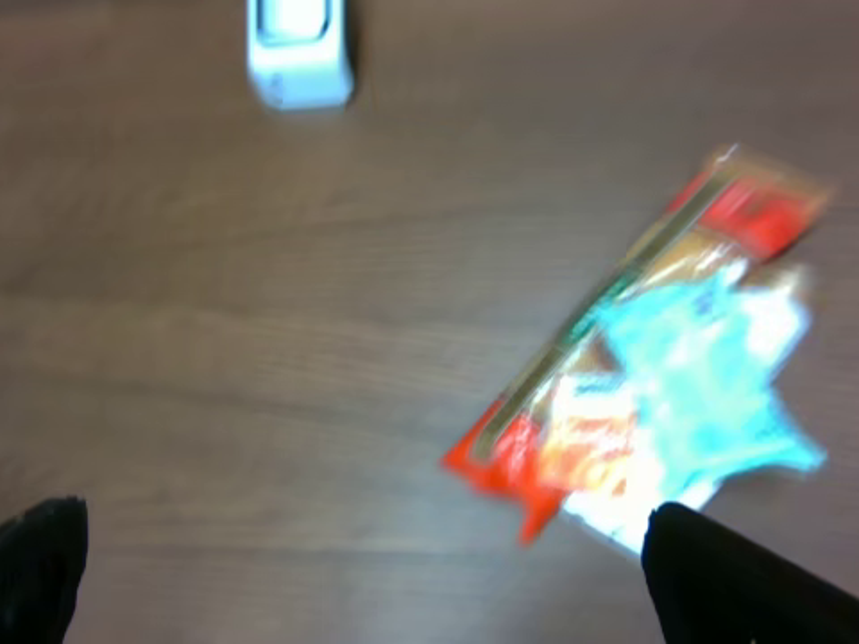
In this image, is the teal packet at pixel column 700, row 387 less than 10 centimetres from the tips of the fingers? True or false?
false
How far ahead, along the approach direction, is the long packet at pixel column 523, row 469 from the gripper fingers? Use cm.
Close to 23.7 centimetres.
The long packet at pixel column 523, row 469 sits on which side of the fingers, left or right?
Right, that's it.
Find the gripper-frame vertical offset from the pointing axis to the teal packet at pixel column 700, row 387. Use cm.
It's 11.3 centimetres down.
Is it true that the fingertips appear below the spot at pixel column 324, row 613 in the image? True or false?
False.
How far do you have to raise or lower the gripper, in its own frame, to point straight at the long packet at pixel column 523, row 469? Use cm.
You'd move 17.9 centimetres down.
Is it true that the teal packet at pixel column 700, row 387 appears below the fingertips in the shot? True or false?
False.
